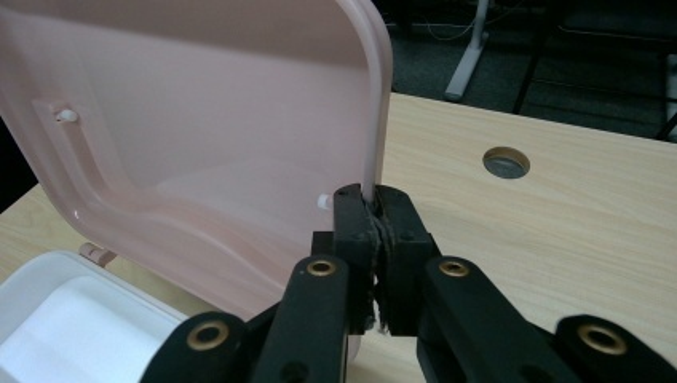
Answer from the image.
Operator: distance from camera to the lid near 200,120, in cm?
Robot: 16.9cm
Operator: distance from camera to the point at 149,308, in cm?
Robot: 21.0cm
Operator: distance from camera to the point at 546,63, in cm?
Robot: 148.4cm
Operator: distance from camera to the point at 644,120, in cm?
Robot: 122.8cm
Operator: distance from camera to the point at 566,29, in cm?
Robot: 93.8cm
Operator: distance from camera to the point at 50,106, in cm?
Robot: 19.6cm
